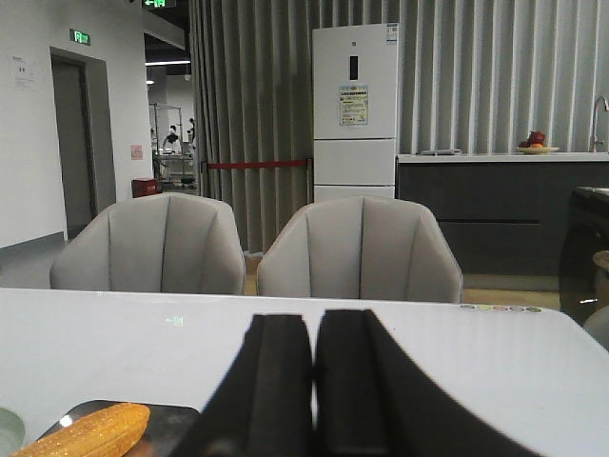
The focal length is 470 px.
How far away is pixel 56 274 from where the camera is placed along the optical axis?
3.816 ft

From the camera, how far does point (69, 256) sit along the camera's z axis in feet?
3.882

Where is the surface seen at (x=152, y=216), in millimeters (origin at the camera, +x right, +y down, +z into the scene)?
(-410, -2, 1292)

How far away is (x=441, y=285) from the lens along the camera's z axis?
1.056 meters

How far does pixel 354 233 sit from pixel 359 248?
0.136ft

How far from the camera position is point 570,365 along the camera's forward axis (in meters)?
0.640

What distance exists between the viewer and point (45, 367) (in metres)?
0.652

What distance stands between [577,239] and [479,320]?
149.7cm

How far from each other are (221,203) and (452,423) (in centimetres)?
125.9

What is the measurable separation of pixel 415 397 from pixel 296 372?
24 mm

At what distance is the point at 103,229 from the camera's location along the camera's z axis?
49.09 inches

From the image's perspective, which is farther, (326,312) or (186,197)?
(186,197)

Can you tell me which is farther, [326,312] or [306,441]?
[326,312]

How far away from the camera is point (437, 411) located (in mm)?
72

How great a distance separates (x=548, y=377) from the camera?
609 mm

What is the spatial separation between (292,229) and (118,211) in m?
0.478

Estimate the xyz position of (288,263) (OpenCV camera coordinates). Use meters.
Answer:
(-0.032, 0.115, 1.175)

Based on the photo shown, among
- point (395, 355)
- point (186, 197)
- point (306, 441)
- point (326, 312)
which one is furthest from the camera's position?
point (186, 197)

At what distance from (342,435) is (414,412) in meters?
0.011

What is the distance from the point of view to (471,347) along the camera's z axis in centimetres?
69.6

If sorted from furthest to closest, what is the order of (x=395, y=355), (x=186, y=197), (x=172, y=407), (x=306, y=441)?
(x=186, y=197)
(x=172, y=407)
(x=395, y=355)
(x=306, y=441)

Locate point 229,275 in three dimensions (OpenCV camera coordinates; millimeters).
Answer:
(-176, 142, 1144)

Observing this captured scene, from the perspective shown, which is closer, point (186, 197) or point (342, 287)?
point (342, 287)
